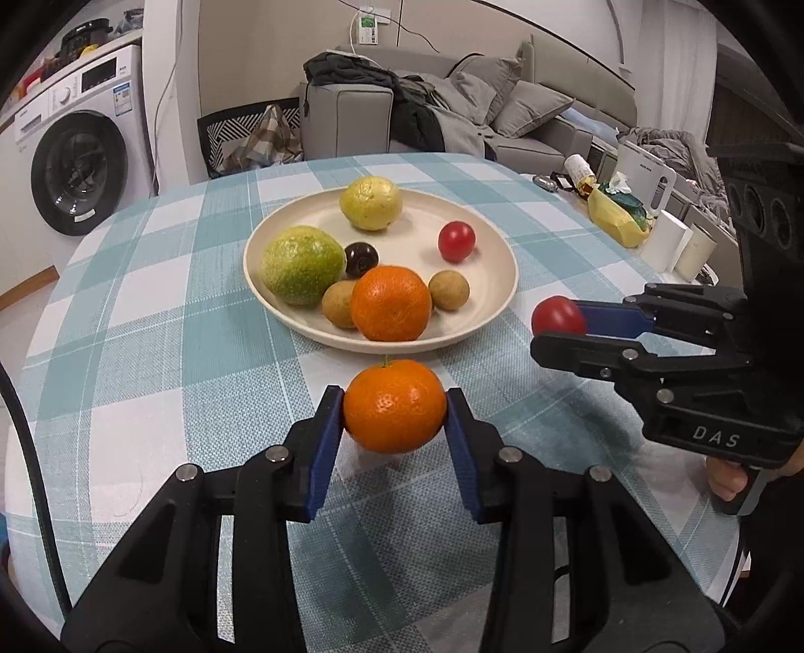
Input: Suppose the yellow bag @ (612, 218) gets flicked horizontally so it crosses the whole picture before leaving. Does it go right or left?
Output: left
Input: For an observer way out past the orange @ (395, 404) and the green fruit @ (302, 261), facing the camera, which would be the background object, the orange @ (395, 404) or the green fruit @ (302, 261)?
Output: the orange
